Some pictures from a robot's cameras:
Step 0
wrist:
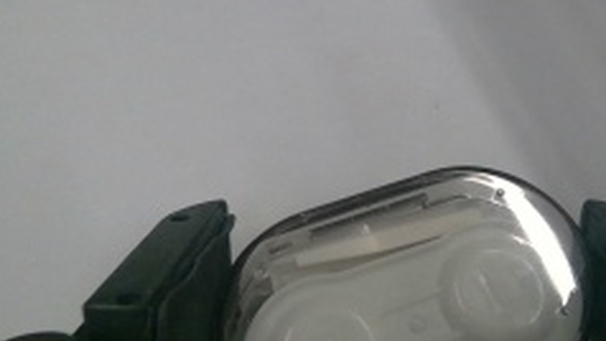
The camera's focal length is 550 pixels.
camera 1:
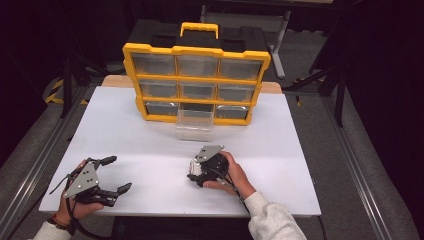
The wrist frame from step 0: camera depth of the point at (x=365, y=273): 3.0 inches
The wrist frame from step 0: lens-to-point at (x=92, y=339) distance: 2.5 inches
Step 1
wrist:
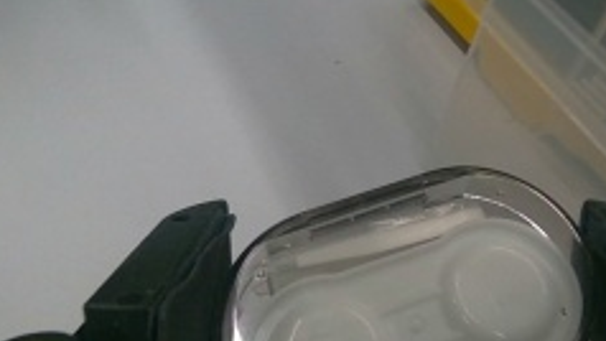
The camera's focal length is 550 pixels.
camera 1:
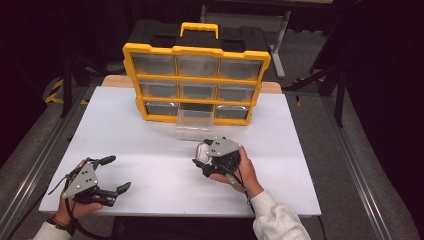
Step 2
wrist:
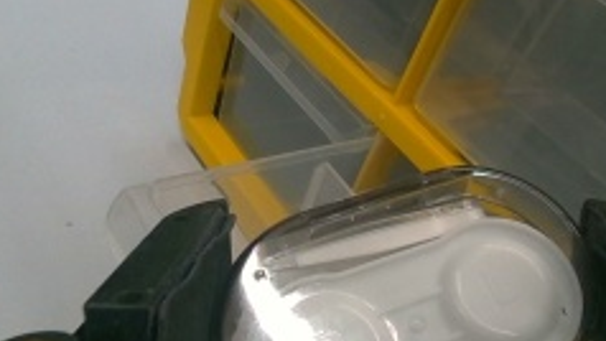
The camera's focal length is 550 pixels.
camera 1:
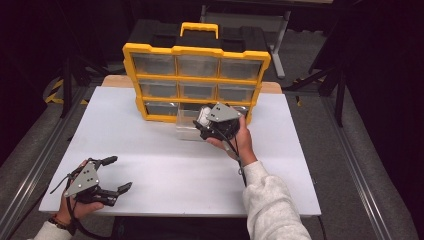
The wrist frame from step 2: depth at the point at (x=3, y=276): 9.7 inches
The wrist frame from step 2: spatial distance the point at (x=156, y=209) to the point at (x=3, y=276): 4.9 inches
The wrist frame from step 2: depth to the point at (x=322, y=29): 9.5 inches
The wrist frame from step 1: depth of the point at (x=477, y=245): 3.0 inches
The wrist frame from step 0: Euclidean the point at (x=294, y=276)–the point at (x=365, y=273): 0.4 inches
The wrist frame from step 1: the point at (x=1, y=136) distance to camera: 8.7 inches
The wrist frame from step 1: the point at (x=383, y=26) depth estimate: 12.5 inches
